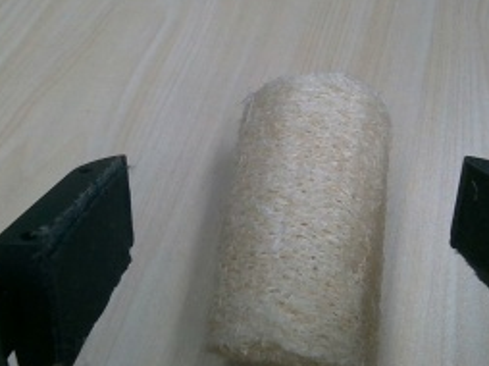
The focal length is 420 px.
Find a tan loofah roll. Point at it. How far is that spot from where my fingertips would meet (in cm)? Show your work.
Where the fingertips would meet: at (291, 180), depth ≈ 11.4 cm
Tan loofah roll: at (293, 314), depth ≈ 9.6 cm
Ahead = object depth - fingertip depth = 9.6 - 11.4 = -1.8 cm
Right of the fingertips ≈ -0.1 cm
Down from the fingertips ≈ 3.0 cm
Distance = √(ahead² + right² + down²) = √((-1.8)² + (-0.1)² + 3.0²) = 3.5 cm
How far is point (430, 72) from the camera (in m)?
0.19
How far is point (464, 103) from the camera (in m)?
0.18
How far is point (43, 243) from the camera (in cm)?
6.3
